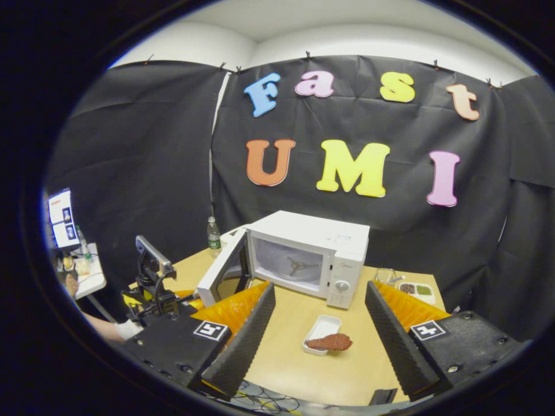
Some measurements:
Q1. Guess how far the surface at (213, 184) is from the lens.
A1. 128.9 centimetres.

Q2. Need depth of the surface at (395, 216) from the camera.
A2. 79.2 centimetres.

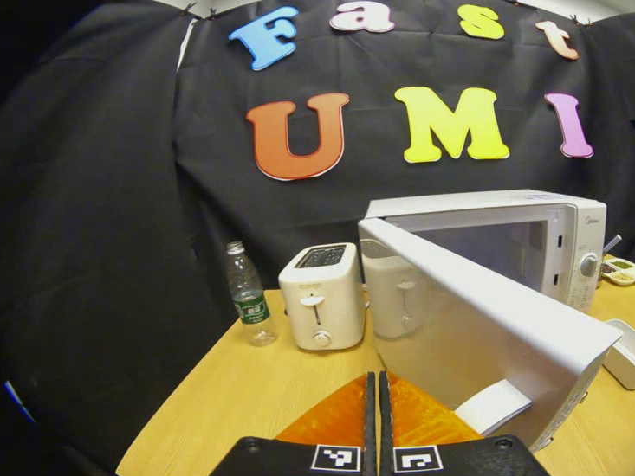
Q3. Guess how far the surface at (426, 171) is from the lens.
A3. 74.4 centimetres.

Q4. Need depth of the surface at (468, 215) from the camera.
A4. 32.8 centimetres.

